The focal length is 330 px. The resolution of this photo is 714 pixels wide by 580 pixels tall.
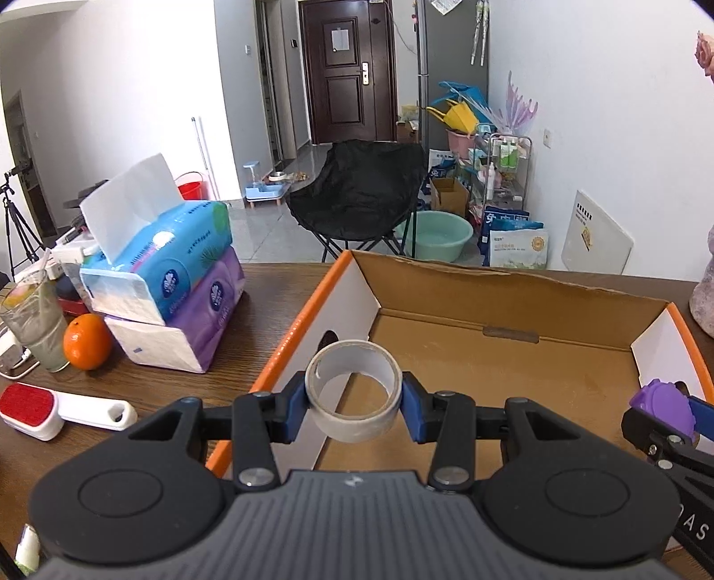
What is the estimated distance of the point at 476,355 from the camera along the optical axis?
285mm

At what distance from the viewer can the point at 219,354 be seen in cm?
30.7

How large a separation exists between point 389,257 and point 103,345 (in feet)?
1.04

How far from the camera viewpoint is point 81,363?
266 millimetres

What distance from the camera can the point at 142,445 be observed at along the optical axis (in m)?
0.06

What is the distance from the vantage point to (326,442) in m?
0.23

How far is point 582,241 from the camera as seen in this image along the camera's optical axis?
1074 mm

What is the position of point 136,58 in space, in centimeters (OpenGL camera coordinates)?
(-177.6, 194.1, -172.7)

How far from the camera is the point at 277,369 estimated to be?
199mm

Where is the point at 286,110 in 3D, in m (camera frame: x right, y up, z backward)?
(-0.787, 2.119, -3.317)

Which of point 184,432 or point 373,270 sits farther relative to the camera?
point 373,270

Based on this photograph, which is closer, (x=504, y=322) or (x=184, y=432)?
(x=184, y=432)

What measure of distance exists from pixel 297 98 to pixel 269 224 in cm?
235.1

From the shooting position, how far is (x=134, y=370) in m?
0.29

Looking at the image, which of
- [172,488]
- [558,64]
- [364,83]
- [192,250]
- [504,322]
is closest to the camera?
[172,488]

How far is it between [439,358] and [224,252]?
0.24 metres

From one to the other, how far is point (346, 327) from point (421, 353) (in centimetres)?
7.3

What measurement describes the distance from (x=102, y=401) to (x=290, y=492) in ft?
0.93

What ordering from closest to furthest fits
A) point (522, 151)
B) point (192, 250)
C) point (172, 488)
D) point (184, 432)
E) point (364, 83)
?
point (172, 488)
point (184, 432)
point (192, 250)
point (522, 151)
point (364, 83)

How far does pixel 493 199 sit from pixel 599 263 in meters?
0.88

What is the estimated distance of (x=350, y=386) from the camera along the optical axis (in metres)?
0.27

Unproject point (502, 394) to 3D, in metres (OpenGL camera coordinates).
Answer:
(0.122, -0.081, -0.250)
